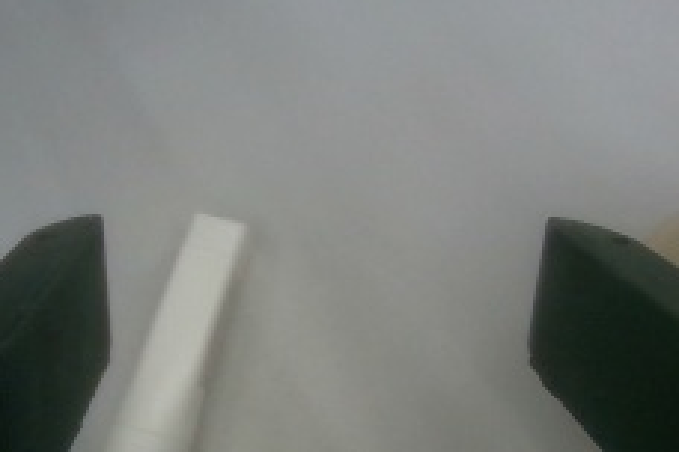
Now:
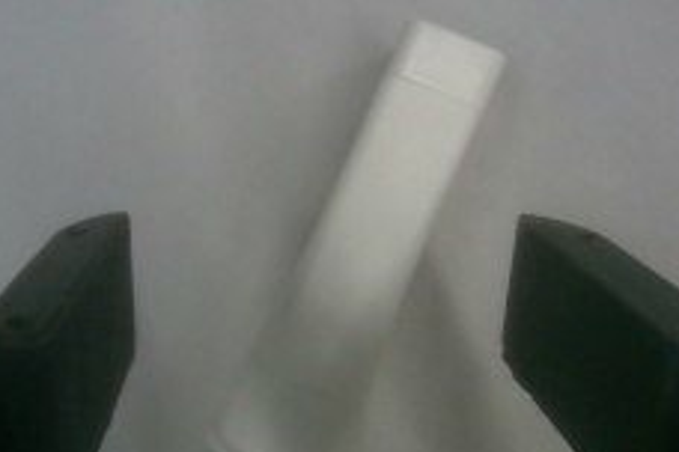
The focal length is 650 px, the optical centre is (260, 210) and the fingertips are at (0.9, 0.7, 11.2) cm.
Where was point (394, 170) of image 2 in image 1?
[188, 299]
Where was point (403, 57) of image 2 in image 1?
[188, 236]
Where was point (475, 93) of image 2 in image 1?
[232, 248]
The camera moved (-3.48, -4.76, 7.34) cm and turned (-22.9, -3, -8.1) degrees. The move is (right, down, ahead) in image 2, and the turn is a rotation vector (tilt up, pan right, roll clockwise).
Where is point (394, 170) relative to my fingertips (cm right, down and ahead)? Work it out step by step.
Match in image 1: (188, 299)
Lens distortion: small
Corrected for the turn = (188, 299) rotated by (22.9, 3, 8.1) degrees = (228, 27)
Disparity in x = 228 - 394 = -166 px
Pixels from centre = 228 - 260 = -32 px
Depth = (focal length * move right - pixels from centre * move ahead) / disparity = (650 * (-3.48) - (-32) * 7.34) / (-166) = (-2262 - (-234.88)) / (-166) = -2027.12 / (-166) = 12.2 cm
Right of the camera = (x - centre x) * depth / focal length = (394 - 260) * 12.2 / 650 = 2.5 cm
Down from the camera = (y - centre y) * depth / focal length = (170 - 210) * 12.2 / 650 = -0.8 cm
From the fingertips = (right, down, depth) - fingertips = (2.5, -0.8, 12.2) - (0.9, 0.7, 11.2) = (1.6, -1.5, 1.0) cm
Between the fingers? maybe
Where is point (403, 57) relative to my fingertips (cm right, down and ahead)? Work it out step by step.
Match in image 1: (188, 236)
Lens distortion: small
Corrected for the turn = (188, 236) rotated by (22.9, 3, 8.1) degrees = (235, -42)
Disparity in x = 235 - 403 = -168 px
Pixels from centre = 235 - 260 = -25 px
Depth = (focal length * move right - pixels from centre * move ahead) / disparity = (650 * (-3.48) - (-25) * 7.34) / (-168) = (-2262 - (-183.5)) / (-168) = -2078.5 / (-168) = 12.4 cm
Right of the camera = (x - centre x) * depth / focal length = (403 - 260) * 12.4 / 650 = 2.7 cm
Down from the camera = (y - centre y) * depth / focal length = (57 - 210) * 12.4 / 650 = -2.9 cm
From the fingertips = (right, down, depth) - fingertips = (2.7, -2.9, 12.4) - (0.9, 0.7, 11.2) = (1.8, -3.6, 1.2) cm
Between the fingers? no
